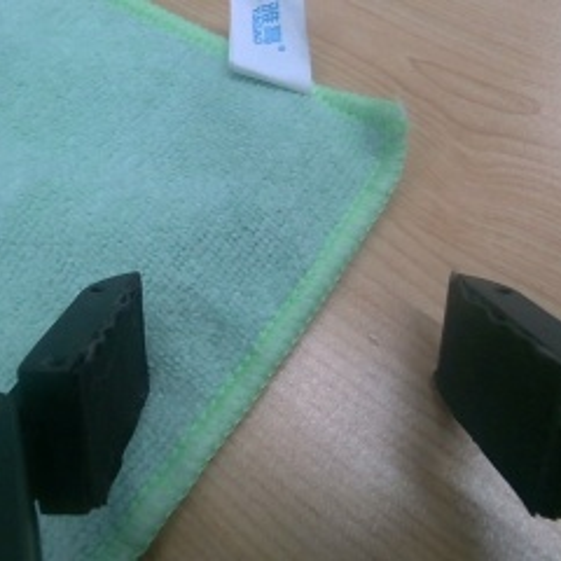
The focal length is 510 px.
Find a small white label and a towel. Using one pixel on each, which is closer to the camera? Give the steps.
Small white label: pixel (269, 36), depth ≈ 14.3 cm
Towel: pixel (17, 148), depth ≈ 11.9 cm
Comparison: 11.9 < 14.3
Answer: towel
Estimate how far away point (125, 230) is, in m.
0.10
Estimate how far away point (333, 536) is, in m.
0.10
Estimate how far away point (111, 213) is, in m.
0.11
